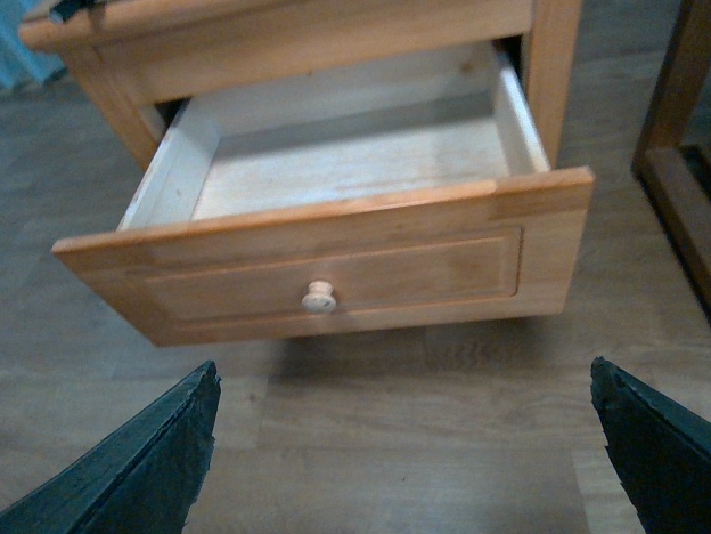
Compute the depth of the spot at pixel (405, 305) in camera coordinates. ~14.3 inches
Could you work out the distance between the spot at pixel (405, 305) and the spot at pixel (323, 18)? ~9.4 inches
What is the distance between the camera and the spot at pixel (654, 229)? ~27.7 inches
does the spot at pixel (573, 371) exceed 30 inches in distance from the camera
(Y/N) N
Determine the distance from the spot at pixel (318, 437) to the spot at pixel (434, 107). ~17.6 inches
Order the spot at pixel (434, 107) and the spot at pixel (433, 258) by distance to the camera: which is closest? the spot at pixel (433, 258)
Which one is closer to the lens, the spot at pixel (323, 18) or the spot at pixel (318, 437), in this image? the spot at pixel (323, 18)
